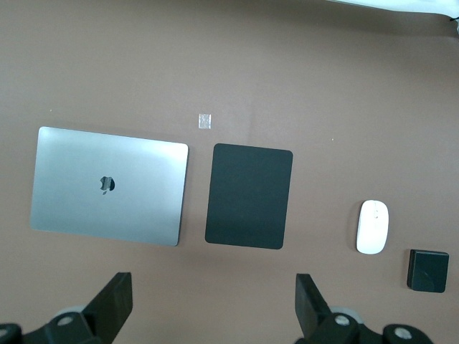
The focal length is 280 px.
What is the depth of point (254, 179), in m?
0.572
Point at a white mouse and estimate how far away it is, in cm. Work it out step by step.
Pixel: (374, 221)
Endpoints: (369, 254), (376, 201)
Size in pixels = √((376 − 369)² + (254 − 201)²) = 53 px
Physical size ≈ 11.2 cm
Distance = focal length × physical size / size in pixels = 280 × 11.2 / 53 = 59.2 cm
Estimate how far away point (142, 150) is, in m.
0.558
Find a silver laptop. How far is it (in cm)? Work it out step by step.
Pixel: (104, 185)
Endpoints: (34, 177), (183, 195)
Size in pixels = √((183 − 34)² + (195 − 177)²) = 150 px
Physical size ≈ 30.5 cm
Distance = focal length × physical size / size in pixels = 280 × 30.5 / 150 = 56.9 cm
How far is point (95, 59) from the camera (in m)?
0.557
